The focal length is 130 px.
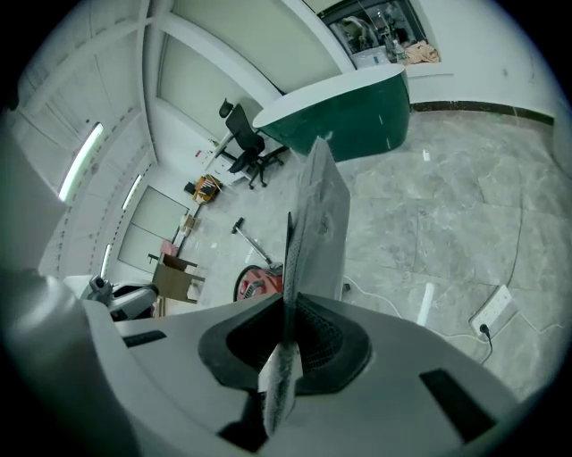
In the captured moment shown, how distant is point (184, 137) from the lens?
2.24m

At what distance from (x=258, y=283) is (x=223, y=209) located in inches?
102.04

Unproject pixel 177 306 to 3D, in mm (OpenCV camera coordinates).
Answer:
(-2619, 1912, 2443)

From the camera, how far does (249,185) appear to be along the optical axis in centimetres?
202.9

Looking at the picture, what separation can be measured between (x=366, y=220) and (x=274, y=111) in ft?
4.25

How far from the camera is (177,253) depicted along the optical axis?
176.71 inches

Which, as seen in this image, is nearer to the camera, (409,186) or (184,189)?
(409,186)

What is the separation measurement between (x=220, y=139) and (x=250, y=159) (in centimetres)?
138.6

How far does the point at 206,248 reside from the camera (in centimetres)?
234.8

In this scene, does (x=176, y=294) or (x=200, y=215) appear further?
(x=200, y=215)

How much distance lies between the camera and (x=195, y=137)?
215.0cm

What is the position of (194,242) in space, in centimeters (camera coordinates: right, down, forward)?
(-254.4, 41.6, 330.9)

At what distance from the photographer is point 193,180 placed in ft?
14.49

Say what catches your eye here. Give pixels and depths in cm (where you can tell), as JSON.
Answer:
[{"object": "power strip", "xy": [492, 311]}, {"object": "vacuum", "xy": [260, 282], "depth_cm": 43.8}, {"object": "bag", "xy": [319, 214]}]

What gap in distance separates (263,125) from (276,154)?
1.23m

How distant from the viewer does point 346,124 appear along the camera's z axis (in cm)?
69.3

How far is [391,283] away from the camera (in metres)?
0.52

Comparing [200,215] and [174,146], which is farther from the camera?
[200,215]
